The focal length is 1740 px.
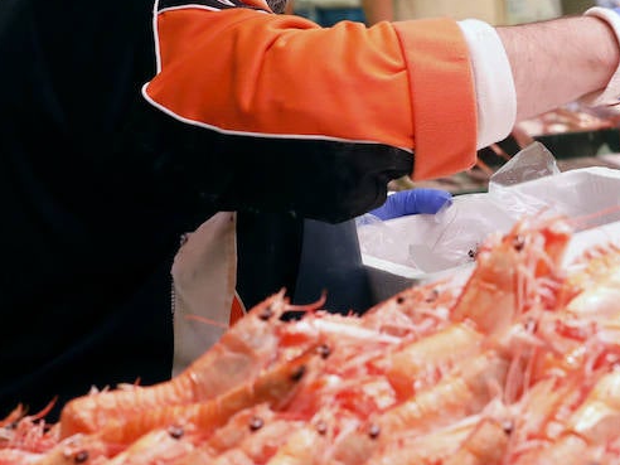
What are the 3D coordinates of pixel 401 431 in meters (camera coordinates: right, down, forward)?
(0.08, 0.17, 1.47)

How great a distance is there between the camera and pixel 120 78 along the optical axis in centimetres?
196

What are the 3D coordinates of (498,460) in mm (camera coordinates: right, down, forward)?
(150, 182, 1383)

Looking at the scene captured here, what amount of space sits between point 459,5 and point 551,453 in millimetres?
4689

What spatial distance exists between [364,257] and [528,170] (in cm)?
31

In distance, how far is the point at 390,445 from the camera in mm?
1447

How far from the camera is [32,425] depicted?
1768mm

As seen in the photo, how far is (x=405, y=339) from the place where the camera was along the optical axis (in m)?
1.70

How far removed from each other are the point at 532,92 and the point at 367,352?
0.37 m

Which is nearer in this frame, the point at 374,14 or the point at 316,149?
the point at 316,149

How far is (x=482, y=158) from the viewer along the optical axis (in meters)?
4.91

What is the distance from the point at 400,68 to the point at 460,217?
2.50 feet

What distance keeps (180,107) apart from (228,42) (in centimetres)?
9

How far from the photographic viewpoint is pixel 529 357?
5.09 ft

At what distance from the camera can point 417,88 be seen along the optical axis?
179 centimetres

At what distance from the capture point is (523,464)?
134 centimetres

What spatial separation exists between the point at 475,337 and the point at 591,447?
31 centimetres

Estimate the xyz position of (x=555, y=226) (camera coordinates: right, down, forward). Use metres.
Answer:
(0.25, -0.01, 1.75)

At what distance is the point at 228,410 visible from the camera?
5.10 feet
